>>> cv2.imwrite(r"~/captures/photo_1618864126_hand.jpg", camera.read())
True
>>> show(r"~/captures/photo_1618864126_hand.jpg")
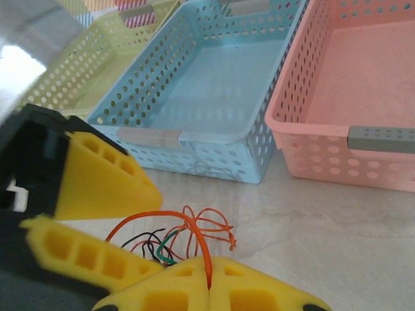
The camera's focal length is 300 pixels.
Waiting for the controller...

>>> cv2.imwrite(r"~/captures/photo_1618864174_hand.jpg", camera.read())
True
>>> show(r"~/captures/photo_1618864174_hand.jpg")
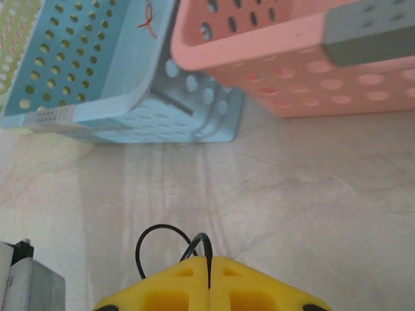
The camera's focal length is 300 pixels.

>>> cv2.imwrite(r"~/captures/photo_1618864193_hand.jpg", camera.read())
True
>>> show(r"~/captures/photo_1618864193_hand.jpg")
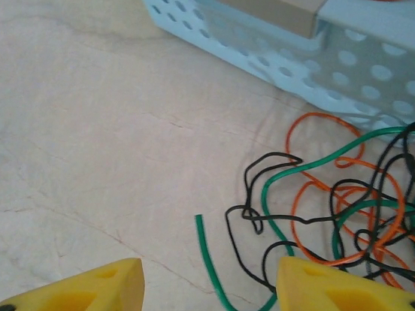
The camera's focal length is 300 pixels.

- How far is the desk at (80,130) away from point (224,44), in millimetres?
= 115
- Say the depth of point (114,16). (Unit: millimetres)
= 247
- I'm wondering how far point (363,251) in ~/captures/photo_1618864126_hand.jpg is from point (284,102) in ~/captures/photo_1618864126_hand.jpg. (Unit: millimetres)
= 140
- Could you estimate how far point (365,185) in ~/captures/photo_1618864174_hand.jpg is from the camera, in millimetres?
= 140
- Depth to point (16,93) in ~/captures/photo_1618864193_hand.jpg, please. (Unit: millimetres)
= 235
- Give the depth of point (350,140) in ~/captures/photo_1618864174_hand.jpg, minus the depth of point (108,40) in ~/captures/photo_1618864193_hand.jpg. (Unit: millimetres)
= -87
